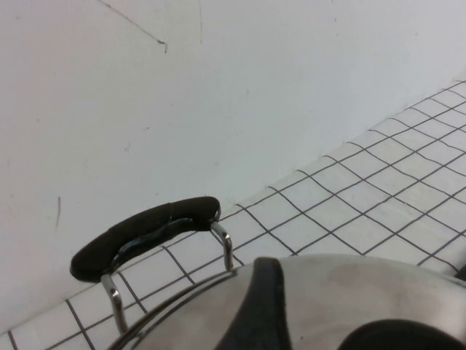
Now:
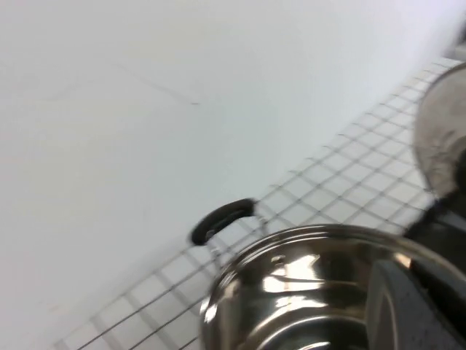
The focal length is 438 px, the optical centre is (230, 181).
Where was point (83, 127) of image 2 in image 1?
out of view
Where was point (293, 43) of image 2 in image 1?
out of view
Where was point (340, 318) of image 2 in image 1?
out of view
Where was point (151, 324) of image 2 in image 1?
out of view
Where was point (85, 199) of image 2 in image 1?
out of view
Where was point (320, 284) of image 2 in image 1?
out of view
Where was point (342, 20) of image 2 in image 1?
out of view
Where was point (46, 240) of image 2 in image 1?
out of view
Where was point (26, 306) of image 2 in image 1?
out of view
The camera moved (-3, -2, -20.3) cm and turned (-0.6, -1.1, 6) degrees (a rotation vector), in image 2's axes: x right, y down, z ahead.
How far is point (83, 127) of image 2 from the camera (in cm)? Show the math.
Same point in image 1: out of view, so can't triangulate
Depth ≈ 44.8 cm
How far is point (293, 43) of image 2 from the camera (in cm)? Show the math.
Same point in image 1: out of view, so can't triangulate
Depth ≈ 61.2 cm
